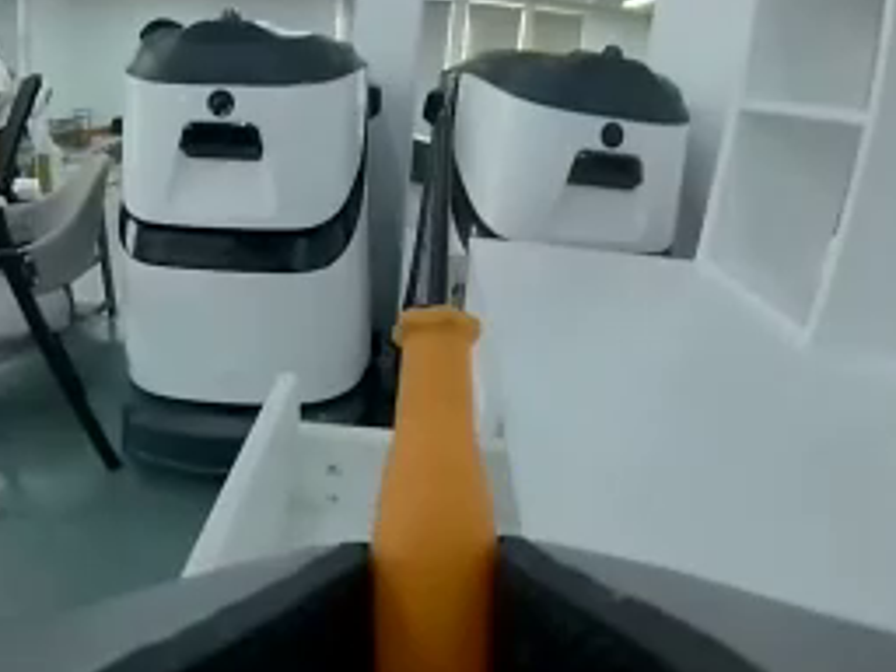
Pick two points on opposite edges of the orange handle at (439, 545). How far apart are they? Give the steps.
True span ~ 2.5 cm
Edge pixels: (372, 545), (495, 545)
Apparent span = 495 - 372 = 123 px
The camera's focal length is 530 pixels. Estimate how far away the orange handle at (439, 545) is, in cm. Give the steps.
Depth = focal length * true span / apparent span = 530 * 2.5 / 123 = 10.8 cm
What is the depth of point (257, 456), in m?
0.309
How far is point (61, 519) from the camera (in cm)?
104.1
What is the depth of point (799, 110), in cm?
52.9
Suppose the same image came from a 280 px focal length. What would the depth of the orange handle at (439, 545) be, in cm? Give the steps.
Depth = focal length * true span / apparent span = 280 * 2.5 / 123 = 5.7 cm
